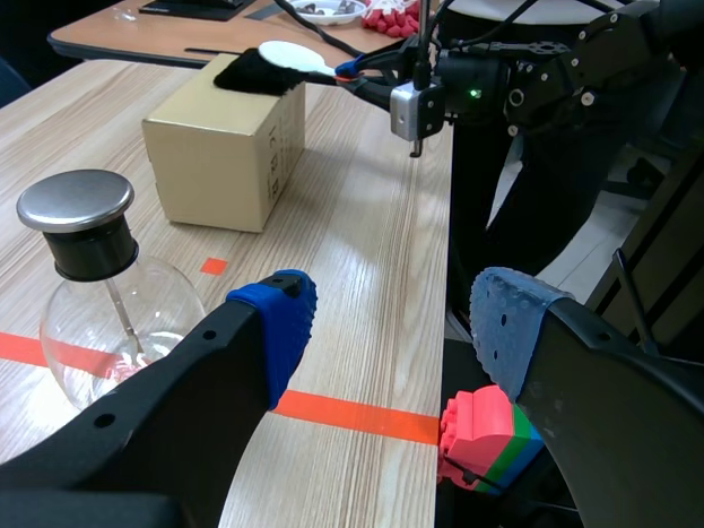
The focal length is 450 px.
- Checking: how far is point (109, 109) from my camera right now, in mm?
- 604 mm
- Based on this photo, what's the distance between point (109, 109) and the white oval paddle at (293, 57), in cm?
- 30.4 cm
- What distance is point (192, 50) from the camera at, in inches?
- 30.5 in
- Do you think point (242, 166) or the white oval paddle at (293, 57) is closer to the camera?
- Point (242, 166)
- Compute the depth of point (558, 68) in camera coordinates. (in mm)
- 370 mm
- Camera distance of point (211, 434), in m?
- 0.094 m
